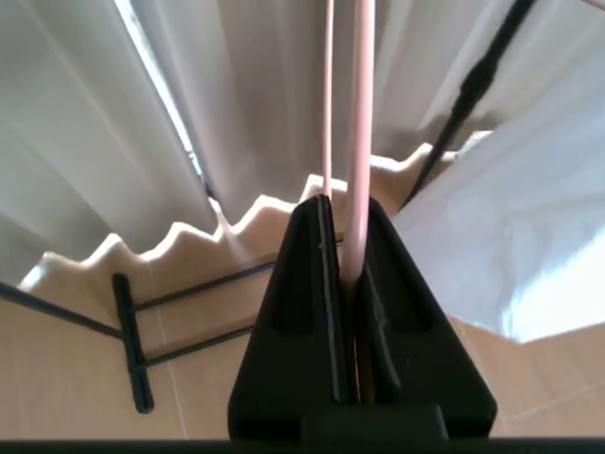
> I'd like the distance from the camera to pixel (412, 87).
100.3 cm
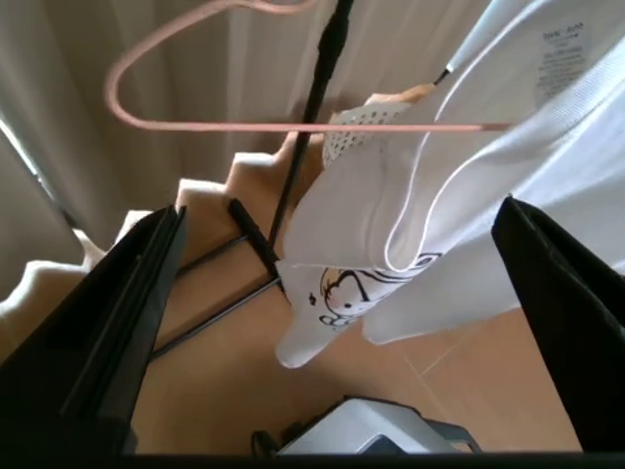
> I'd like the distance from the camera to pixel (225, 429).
104.4 cm
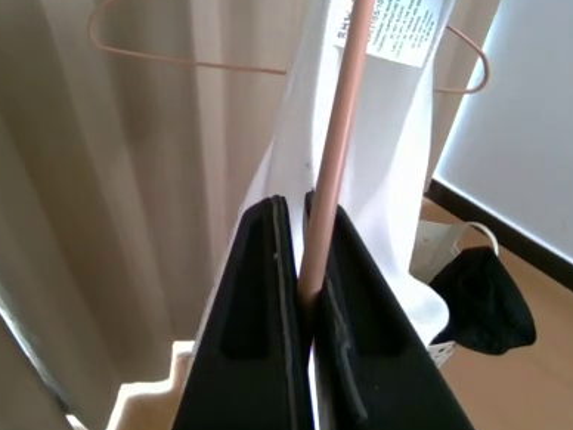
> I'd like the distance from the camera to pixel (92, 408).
110.9 cm
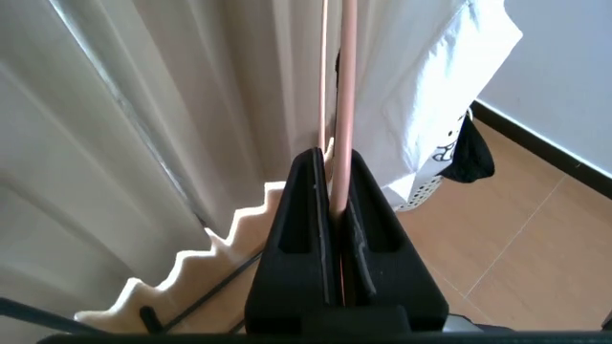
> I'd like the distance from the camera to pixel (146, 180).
88.5 cm
